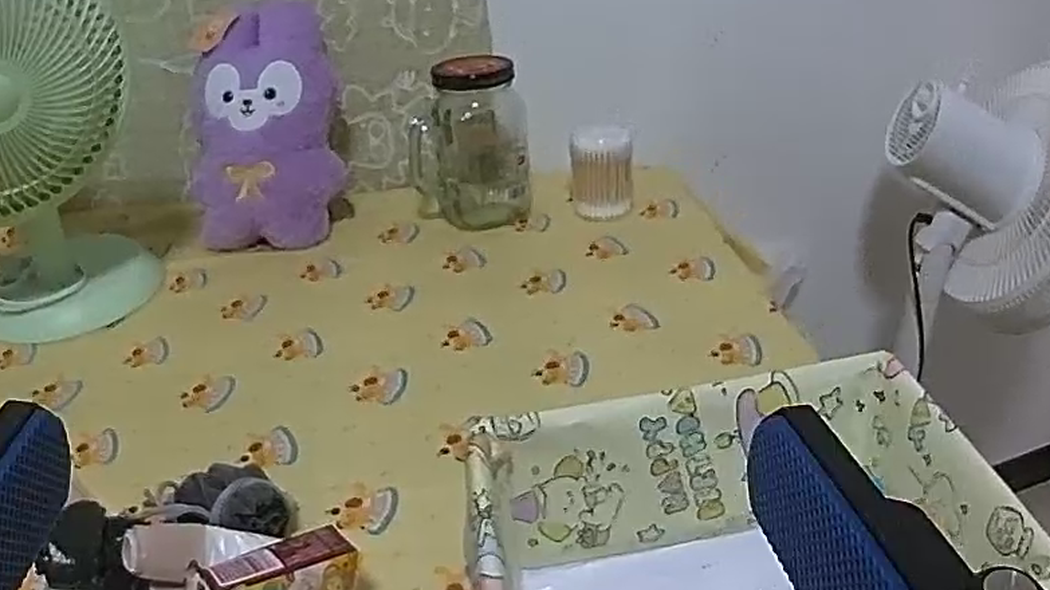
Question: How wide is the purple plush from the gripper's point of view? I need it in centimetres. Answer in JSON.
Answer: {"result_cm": 12.2}

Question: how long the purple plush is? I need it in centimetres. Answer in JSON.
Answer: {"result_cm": 22.1}

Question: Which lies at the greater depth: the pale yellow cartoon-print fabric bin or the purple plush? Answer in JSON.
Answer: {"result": "purple plush"}

